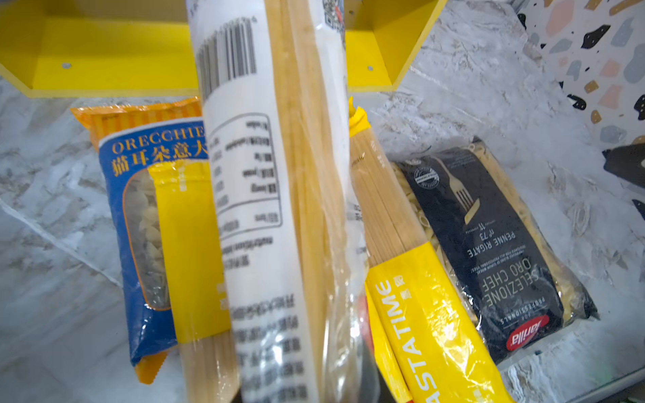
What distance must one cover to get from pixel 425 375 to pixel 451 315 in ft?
0.19

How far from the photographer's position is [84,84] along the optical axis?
28.8cm

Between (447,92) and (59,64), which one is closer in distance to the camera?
(59,64)

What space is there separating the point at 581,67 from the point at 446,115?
39.6cm

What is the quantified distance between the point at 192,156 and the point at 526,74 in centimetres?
64.8

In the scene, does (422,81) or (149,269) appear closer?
(149,269)

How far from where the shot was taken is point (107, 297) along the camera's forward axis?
0.731 feet

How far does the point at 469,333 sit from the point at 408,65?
0.34 meters

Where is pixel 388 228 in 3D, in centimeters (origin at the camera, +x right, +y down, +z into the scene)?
(6.7, 2.6, 23.3)

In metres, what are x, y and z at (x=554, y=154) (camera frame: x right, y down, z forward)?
(0.421, -0.080, 0.426)

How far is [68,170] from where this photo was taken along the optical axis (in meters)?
0.26

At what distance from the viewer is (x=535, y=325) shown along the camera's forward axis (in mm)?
249

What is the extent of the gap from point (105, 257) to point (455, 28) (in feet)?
2.31

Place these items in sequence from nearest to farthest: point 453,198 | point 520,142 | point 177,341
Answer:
1. point 177,341
2. point 453,198
3. point 520,142

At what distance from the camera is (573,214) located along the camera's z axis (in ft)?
1.25

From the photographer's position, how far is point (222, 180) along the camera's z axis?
0.06m

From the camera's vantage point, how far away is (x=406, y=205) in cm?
24.0

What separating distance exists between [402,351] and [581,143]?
53.6 cm

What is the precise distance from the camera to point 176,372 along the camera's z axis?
0.21 metres

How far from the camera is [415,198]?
0.28 metres

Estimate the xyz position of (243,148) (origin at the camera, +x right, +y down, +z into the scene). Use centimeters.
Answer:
(-2.2, -1.3, 6.2)

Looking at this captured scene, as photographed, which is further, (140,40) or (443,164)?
(140,40)

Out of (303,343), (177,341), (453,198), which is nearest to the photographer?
(303,343)
